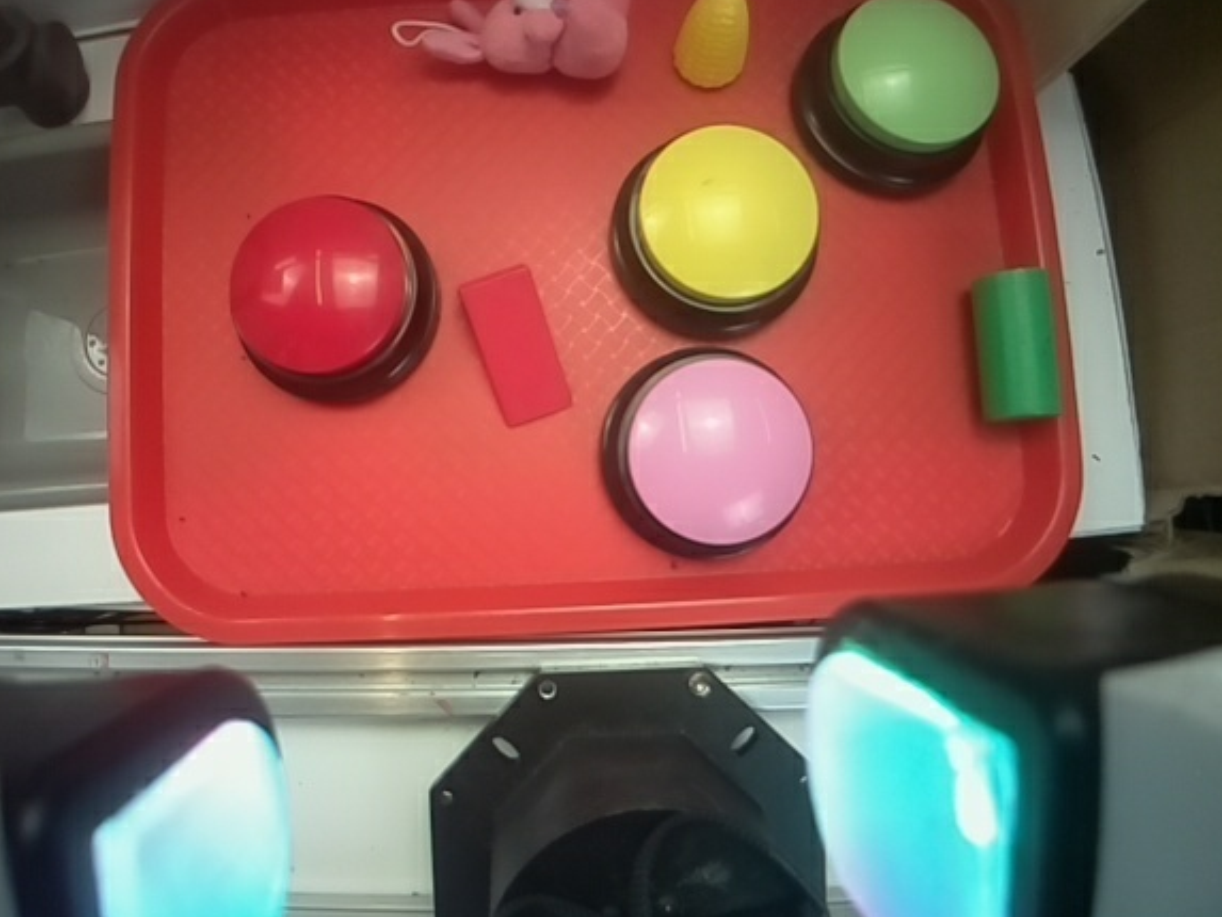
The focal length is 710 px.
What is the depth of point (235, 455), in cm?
29.9
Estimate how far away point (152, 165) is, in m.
0.301
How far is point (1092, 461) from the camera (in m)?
0.305
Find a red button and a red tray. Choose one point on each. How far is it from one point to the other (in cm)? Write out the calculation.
Red button: pixel (320, 286), depth ≈ 26.6 cm
Red tray: pixel (282, 517), depth ≈ 29.7 cm
Gap in the image plane ≈ 9.4 cm
Depth gap = 29.7 − 26.6 = 3.1 cm
Total distance = √(gap in the image plane² + depth gap²) = √(9.4² + 3.1²) = 9.9 cm
